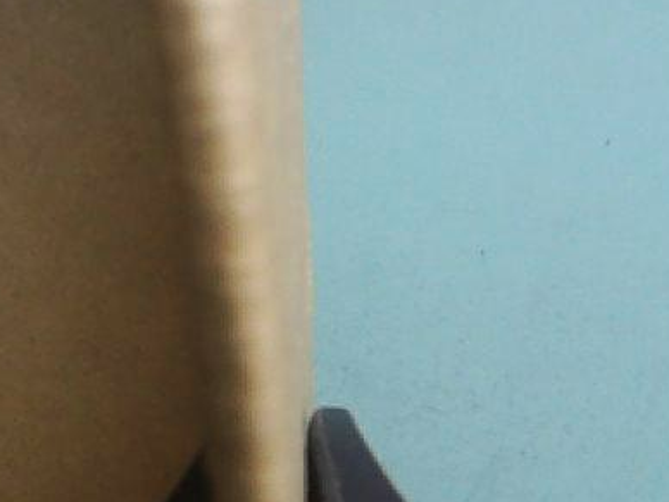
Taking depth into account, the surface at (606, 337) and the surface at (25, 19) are 309 mm apart.
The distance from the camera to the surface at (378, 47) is 420 mm.
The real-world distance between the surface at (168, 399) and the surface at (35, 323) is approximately 31 mm.
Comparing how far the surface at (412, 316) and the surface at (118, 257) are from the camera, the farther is the surface at (412, 316).
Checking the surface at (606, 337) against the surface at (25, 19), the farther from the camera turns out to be the surface at (606, 337).
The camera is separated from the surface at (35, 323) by 169 mm.
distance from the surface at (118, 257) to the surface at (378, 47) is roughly 280 mm
